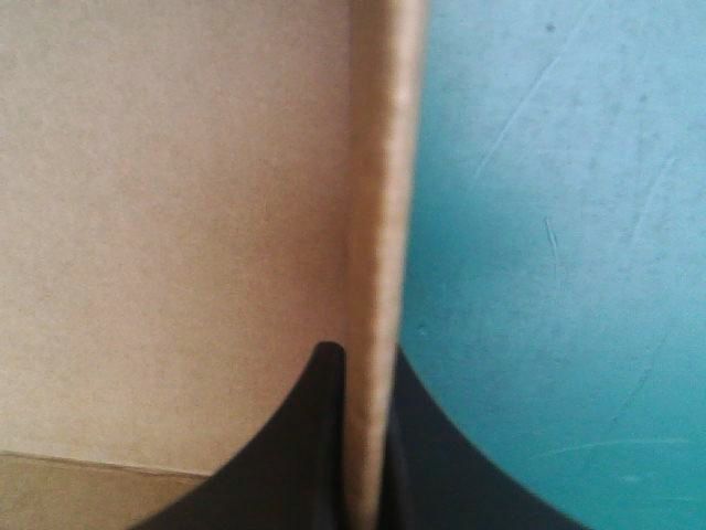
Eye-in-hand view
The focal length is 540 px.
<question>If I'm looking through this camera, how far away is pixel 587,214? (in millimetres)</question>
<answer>about 157 millimetres</answer>
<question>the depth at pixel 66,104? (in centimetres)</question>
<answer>about 15.9 centimetres</answer>
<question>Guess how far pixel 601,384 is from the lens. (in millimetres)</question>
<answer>about 171 millimetres</answer>
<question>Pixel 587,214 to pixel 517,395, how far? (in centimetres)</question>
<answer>about 6.1 centimetres</answer>
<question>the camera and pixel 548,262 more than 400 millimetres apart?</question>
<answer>nope</answer>
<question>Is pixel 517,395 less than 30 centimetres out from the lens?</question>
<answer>yep</answer>
